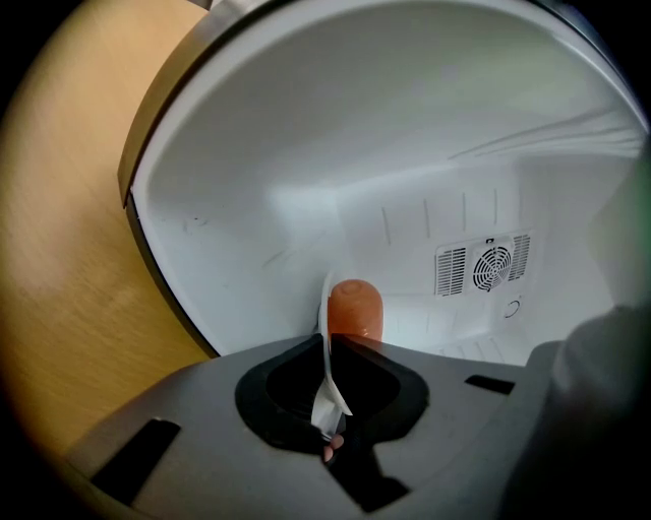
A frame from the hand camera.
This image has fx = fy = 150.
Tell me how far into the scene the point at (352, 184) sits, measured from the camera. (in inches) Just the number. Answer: 8
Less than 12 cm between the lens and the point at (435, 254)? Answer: no
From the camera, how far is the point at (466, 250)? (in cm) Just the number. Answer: 19
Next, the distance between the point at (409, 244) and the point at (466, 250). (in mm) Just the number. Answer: 97
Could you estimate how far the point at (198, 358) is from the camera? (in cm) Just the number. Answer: 7
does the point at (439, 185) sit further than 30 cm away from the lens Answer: no
